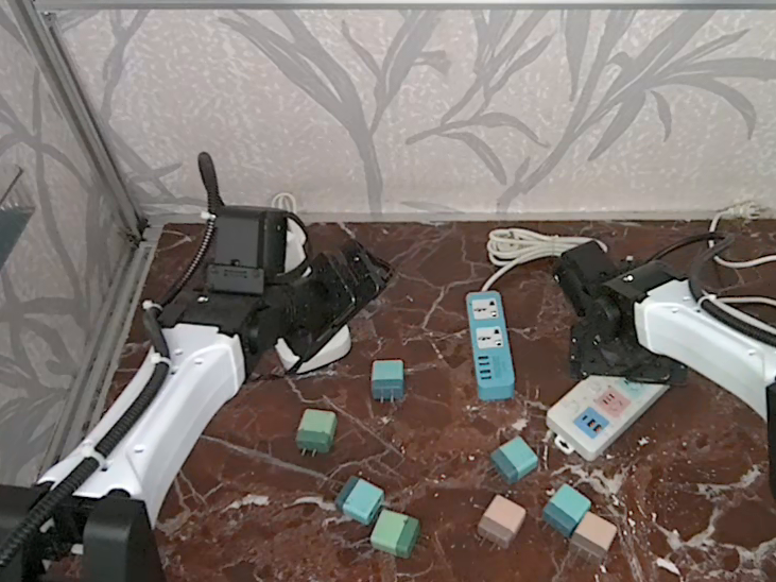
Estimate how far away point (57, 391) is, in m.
1.08
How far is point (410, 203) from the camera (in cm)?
127.0
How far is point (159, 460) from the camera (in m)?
0.51
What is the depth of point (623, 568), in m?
0.89
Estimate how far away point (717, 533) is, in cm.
92.0
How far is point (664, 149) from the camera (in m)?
1.20
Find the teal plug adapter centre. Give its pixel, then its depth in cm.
(516, 458), 95.9 cm
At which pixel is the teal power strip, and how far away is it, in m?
(487, 330), 1.073 m
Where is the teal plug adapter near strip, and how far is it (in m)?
(389, 379), 1.031 m
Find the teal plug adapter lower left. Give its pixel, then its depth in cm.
(362, 499), 92.5 cm
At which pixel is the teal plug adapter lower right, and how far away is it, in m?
(568, 507), 0.918 m
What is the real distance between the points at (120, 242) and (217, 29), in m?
0.43
